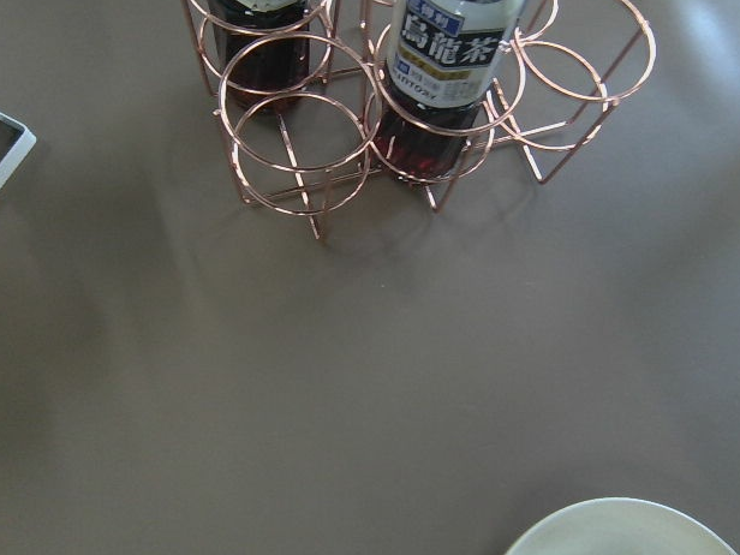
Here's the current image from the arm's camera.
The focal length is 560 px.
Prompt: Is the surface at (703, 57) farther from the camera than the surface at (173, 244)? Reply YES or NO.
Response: YES.

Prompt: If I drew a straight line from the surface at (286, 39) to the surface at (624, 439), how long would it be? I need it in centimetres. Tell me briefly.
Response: Roughly 38.6 cm in a straight line.

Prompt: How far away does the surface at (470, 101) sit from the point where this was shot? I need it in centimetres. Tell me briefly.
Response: Close to 35.9 cm.

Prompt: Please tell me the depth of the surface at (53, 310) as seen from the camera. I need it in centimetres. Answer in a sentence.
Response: I'd estimate 37.0 cm.

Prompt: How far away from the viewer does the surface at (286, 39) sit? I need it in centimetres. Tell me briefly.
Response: Roughly 39.7 cm.

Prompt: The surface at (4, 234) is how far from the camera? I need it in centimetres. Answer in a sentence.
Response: It's 37.8 cm away.

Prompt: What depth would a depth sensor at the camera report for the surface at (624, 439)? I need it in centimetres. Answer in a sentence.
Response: The camera is 42.1 cm from the surface at (624, 439).

